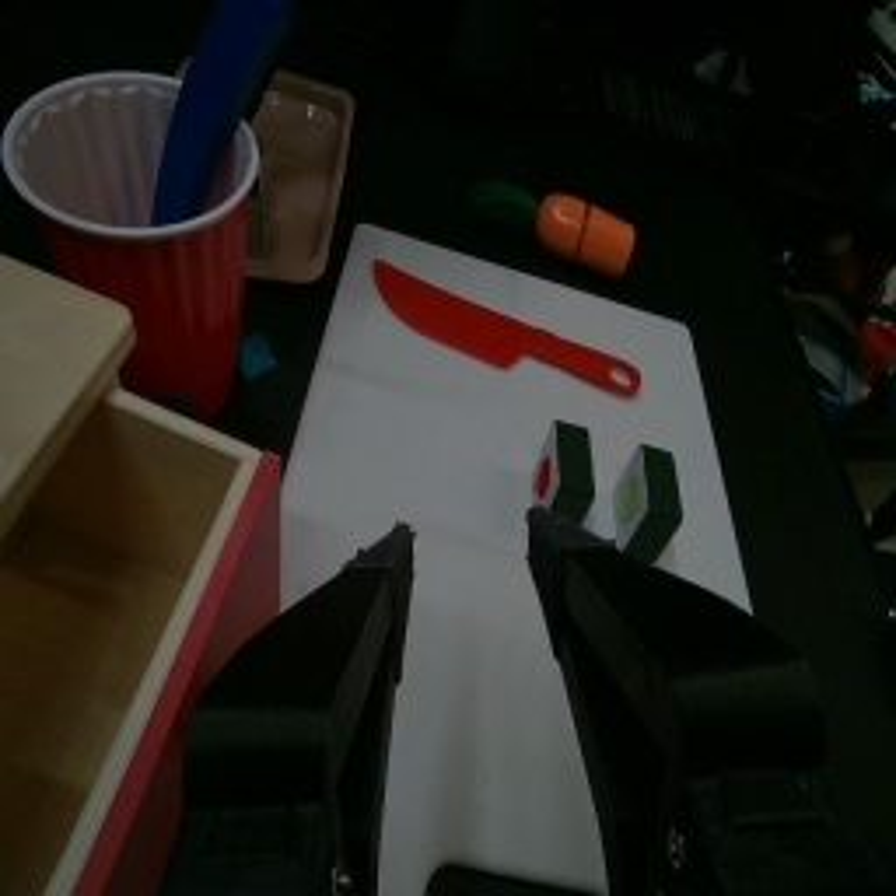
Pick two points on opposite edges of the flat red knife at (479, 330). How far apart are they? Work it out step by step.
Real span ≈ 19.2 cm
Opposite edges: (375, 288), (634, 394)
Apparent span = √((634 − 375)² + (394 − 288)²) = 280 px
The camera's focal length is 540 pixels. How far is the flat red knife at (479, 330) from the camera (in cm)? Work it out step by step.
Depth = focal length × real span ÷ apparent span = 540 × 19.2 ÷ 280 = 37.0 cm
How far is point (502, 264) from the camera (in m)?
0.43
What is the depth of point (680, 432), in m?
0.38
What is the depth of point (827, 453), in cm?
41.4
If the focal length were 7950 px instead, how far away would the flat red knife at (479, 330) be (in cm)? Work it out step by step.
Depth = focal length × real span ÷ apparent span = 7950 × 19.2 ÷ 280 = 545.1 cm
